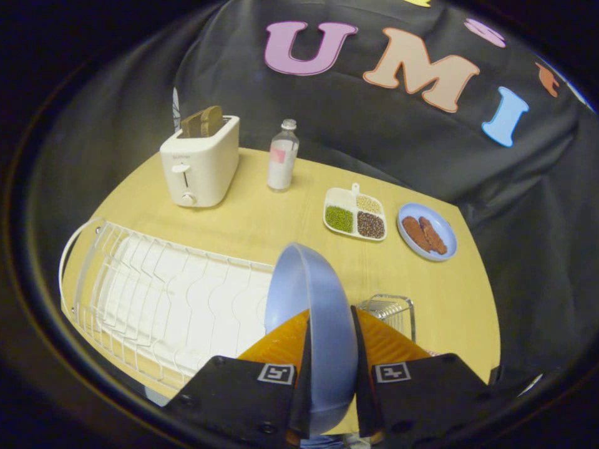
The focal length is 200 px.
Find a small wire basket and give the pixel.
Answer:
[391,308]

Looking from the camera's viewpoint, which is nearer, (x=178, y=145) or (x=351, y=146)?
(x=178, y=145)

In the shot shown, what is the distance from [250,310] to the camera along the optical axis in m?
0.287

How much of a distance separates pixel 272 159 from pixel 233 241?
21.1 centimetres

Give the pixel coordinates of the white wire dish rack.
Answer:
(163, 299)

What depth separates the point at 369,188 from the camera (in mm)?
574

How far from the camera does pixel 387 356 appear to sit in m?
0.069

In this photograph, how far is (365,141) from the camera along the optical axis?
666mm

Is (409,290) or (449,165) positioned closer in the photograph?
(409,290)

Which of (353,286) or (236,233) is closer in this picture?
(353,286)

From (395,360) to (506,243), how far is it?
102.9 cm

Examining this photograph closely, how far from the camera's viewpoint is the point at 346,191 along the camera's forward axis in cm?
52.0

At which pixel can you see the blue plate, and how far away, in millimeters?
(313,312), 92 millimeters

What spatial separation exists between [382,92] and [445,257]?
620mm

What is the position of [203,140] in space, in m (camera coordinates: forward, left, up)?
(0.322, 0.188, 0.178)

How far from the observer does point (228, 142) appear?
387 millimetres

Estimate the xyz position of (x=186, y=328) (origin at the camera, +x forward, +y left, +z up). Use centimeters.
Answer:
(24.4, 18.7, -17.8)

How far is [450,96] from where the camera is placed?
0.405 m

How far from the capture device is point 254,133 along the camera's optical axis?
0.738 m

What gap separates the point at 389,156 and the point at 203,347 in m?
0.832

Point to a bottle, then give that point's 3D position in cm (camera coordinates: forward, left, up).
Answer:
[282, 156], at (41.3, 4.1, 16.4)

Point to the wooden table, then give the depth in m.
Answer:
(282, 217), 0.442 m
